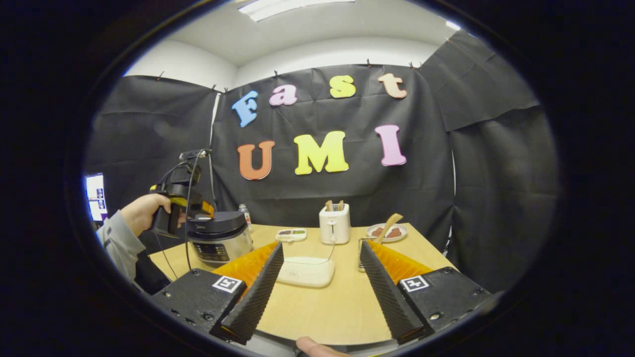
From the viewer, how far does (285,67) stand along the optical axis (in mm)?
1108

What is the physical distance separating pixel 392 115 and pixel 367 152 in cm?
37.0

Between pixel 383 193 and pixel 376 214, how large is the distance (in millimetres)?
158

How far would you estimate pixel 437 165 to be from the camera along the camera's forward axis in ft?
2.769

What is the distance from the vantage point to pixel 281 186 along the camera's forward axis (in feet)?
3.449

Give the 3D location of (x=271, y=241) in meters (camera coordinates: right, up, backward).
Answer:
(-0.224, -0.323, -0.689)

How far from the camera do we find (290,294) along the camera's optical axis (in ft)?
1.069

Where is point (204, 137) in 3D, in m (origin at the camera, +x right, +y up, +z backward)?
(-0.944, 0.416, -1.023)

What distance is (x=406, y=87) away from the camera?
900 mm

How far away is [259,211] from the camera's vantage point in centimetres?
105.3

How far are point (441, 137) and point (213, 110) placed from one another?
1859 millimetres

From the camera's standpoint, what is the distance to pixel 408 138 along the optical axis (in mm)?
899

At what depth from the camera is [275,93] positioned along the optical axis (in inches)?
41.67

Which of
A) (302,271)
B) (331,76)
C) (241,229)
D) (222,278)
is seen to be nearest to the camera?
(222,278)

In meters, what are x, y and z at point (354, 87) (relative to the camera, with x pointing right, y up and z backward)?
(0.274, 0.811, -0.987)

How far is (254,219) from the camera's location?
1.052m

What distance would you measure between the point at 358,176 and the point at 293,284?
2.547 ft

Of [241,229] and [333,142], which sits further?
[333,142]

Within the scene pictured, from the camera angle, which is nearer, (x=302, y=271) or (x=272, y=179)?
(x=302, y=271)

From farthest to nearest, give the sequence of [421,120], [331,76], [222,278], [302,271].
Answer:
1. [331,76]
2. [421,120]
3. [302,271]
4. [222,278]

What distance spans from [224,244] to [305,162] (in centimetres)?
75.4

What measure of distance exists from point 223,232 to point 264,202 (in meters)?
0.615

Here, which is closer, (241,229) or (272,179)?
(241,229)
